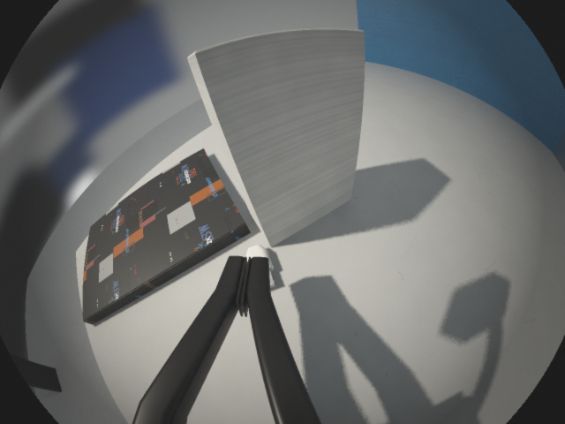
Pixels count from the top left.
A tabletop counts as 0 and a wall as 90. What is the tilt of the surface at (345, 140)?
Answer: about 90 degrees
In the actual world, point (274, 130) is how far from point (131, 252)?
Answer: about 7.0 inches
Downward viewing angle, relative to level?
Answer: about 52 degrees
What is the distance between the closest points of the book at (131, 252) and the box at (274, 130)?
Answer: about 0.3 inches
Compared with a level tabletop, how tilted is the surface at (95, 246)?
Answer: about 0 degrees
